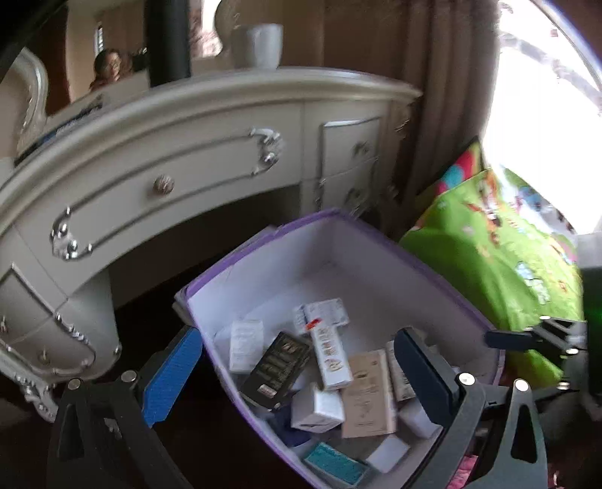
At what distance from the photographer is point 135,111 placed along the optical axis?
0.161 meters

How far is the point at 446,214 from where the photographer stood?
11.38 inches

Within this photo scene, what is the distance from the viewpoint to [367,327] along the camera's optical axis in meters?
0.323

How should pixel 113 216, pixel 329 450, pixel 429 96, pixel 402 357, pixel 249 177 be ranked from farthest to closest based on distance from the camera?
pixel 429 96 > pixel 249 177 > pixel 113 216 > pixel 329 450 > pixel 402 357

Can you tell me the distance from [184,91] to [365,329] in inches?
15.36

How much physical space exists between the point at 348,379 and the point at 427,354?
167 millimetres

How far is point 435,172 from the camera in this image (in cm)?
51.7

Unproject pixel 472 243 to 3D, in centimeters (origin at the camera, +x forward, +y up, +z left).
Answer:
(25.5, 2.2, -24.5)

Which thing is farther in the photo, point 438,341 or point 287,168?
point 287,168

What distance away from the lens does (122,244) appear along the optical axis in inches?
10.51

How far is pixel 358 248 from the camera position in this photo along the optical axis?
0.332 meters

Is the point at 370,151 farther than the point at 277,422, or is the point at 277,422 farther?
the point at 370,151

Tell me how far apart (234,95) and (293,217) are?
0.897ft

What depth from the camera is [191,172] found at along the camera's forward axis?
28.0 centimetres

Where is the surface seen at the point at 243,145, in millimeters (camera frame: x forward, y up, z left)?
(300, 166, 78)

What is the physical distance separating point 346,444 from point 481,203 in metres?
0.502

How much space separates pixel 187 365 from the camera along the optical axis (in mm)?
87
